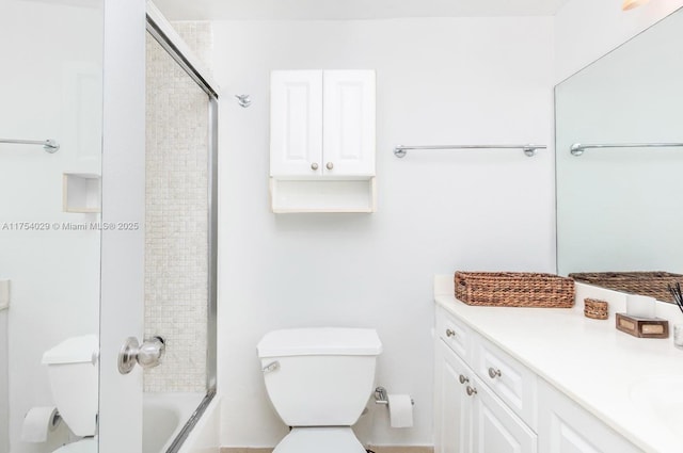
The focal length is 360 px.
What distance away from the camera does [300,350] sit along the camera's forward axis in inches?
59.3

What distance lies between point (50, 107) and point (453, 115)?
5.56 feet

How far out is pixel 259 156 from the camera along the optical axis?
1.85 metres

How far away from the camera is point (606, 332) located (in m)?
1.24

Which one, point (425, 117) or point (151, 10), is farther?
point (425, 117)

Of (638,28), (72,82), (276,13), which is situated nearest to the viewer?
(72,82)

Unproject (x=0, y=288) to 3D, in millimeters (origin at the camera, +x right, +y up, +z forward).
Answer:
(-486, -88, 510)

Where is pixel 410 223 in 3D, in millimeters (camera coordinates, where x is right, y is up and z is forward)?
(355, 17, 1845)

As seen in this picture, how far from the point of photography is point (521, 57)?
1851 millimetres

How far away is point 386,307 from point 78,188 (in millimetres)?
1465

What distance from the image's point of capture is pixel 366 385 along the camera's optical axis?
5.00 ft

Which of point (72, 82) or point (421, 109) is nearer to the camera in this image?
point (72, 82)

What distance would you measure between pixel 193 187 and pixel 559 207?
183 cm

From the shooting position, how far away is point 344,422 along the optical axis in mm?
1524

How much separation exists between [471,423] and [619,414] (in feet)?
2.46

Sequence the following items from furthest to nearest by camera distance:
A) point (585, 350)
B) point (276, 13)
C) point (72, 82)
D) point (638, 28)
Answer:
point (276, 13) > point (638, 28) > point (585, 350) > point (72, 82)

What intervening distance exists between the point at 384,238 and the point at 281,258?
54 centimetres

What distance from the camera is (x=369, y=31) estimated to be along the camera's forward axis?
6.07 feet

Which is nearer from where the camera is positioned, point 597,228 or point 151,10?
point 151,10

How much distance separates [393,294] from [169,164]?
1.22 meters

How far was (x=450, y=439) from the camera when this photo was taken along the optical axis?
1.54 metres

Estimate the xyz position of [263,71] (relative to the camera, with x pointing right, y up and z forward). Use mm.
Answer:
(-407, 802, 1853)

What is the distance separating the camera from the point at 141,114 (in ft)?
2.93
